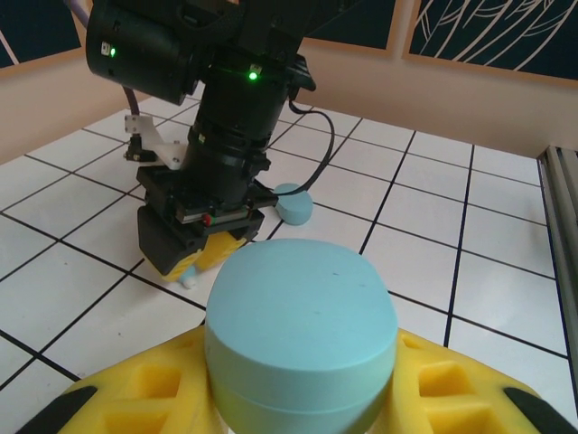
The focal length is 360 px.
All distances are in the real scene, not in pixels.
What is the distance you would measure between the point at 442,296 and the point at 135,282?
0.303m

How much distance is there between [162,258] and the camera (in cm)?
27.9

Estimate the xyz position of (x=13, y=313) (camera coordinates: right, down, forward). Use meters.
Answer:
(-0.244, 0.084, 0.315)

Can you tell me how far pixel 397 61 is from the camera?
654 millimetres

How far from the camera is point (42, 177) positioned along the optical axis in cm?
47.5

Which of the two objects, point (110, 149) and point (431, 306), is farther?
point (110, 149)

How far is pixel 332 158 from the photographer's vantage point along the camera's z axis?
55.3cm

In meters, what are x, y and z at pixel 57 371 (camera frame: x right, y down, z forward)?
(-0.180, 0.119, 0.277)

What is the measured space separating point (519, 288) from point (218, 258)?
308 millimetres

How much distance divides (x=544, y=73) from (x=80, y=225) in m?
0.717

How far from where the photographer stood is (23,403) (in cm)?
25.8

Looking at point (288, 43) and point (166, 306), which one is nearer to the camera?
point (288, 43)

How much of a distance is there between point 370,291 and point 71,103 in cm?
65.7

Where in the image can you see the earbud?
(188, 278)

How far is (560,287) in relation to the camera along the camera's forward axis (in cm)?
36.8

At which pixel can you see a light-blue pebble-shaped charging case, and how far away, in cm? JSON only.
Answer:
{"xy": [302, 330], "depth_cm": 6.3}

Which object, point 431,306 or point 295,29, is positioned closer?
point 295,29

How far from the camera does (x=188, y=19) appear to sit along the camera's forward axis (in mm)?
211

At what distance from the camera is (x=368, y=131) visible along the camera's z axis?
632 millimetres
